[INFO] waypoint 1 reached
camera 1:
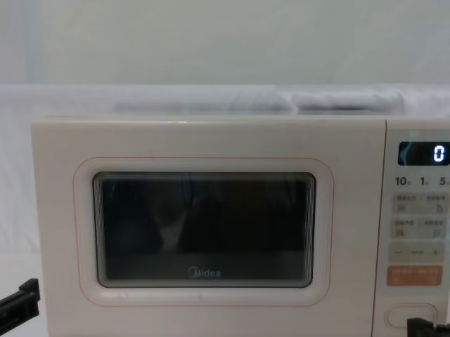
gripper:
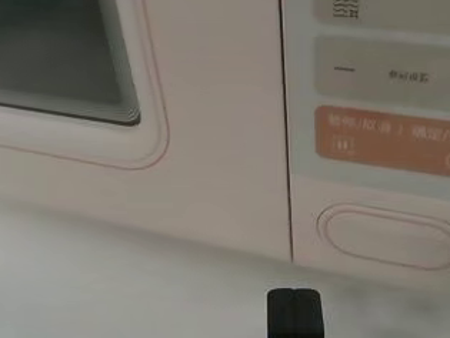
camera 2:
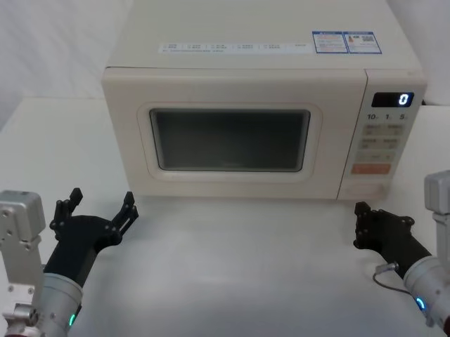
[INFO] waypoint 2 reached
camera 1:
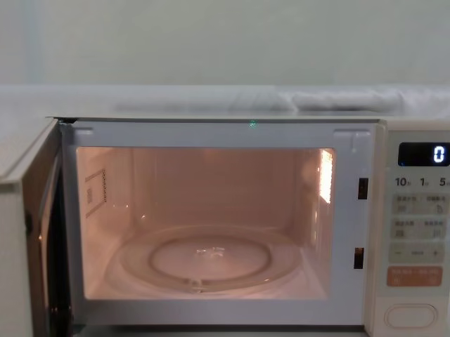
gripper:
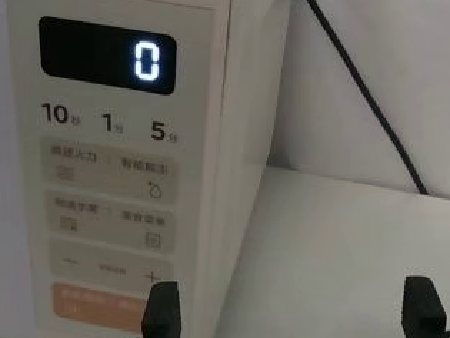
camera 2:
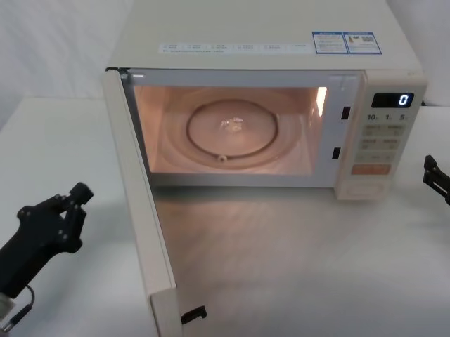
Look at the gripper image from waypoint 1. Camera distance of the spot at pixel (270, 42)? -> 183mm.
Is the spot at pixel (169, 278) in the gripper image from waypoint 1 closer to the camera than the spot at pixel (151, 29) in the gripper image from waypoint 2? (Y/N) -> N.
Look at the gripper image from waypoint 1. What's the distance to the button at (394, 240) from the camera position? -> 217mm.
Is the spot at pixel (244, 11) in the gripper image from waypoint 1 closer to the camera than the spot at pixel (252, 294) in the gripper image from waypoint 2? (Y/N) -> Y.
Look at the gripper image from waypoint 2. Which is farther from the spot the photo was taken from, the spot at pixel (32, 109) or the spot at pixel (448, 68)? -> The spot at pixel (448, 68).
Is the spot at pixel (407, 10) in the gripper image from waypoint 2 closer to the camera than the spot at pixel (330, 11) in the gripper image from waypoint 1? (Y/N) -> N.
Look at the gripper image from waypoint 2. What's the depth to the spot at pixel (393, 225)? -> 504mm.
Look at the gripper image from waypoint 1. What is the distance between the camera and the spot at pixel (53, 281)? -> 281mm.
